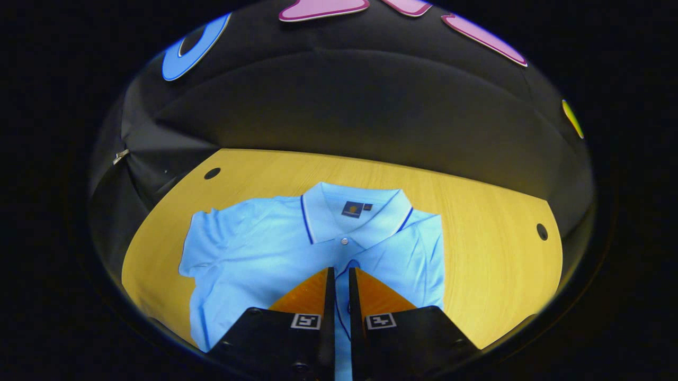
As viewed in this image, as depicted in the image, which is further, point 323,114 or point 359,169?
point 359,169

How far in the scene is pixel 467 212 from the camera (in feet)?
0.818

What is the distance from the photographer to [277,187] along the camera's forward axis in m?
0.308

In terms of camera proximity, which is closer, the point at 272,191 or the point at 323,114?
the point at 323,114

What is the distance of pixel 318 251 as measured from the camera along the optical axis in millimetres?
211

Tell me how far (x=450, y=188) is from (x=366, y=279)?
285 mm

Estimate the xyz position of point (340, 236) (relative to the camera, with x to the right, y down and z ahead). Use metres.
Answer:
(0.001, 0.065, 0.228)

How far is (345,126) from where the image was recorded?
0.907 ft

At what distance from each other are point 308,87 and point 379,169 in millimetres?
224

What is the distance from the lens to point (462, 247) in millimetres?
203

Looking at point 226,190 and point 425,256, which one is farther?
point 226,190

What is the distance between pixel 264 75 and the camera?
189 millimetres

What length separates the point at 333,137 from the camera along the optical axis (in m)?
0.309

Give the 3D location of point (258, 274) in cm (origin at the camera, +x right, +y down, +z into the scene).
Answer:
(-10.8, 12.1, 18.5)

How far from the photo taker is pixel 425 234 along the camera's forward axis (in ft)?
0.724

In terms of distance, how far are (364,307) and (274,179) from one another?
1.005ft

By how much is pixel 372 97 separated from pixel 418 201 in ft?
0.682

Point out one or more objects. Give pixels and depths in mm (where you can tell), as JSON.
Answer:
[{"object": "wooden desk", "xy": [492, 254]}, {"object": "shirt", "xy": [255, 259], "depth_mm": 202}]
